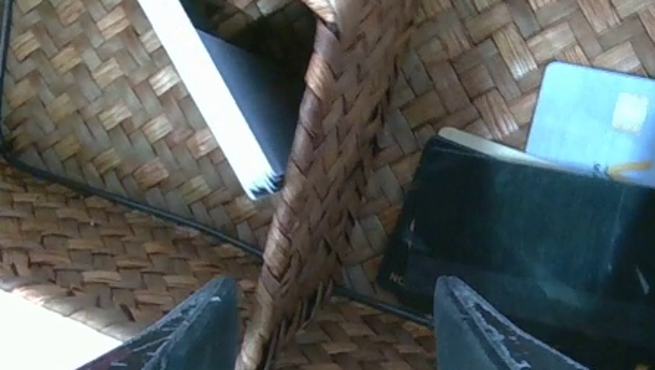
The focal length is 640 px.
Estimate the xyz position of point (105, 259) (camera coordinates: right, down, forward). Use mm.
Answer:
(-71, 24, 206)

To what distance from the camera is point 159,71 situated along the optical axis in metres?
0.231

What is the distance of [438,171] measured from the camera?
0.206 metres

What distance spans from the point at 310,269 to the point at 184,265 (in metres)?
0.051

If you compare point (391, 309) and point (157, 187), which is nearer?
point (391, 309)

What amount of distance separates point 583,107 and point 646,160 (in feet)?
0.080

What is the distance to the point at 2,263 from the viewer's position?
0.615 ft

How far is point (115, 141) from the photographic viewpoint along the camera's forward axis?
24.2 cm

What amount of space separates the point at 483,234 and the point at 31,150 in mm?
178

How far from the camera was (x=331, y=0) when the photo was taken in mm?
136

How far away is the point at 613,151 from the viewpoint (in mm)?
188

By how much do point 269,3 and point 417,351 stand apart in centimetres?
12.3

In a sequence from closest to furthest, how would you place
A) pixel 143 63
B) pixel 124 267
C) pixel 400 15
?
pixel 400 15 < pixel 124 267 < pixel 143 63

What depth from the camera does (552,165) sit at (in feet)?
0.636

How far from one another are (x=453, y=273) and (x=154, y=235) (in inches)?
4.17

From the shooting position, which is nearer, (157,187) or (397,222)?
(397,222)

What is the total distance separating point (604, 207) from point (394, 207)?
0.066 metres

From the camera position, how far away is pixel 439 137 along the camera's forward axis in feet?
0.669

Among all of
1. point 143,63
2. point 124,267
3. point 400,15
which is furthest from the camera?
point 143,63

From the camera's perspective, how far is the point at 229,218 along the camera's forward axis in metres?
0.232

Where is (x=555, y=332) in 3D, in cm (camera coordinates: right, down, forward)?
(7.4, 4.8, 20.2)

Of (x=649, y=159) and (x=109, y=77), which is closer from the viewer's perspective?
(x=649, y=159)

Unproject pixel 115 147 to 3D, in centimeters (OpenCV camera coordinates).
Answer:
(-8.0, -1.4, 24.2)
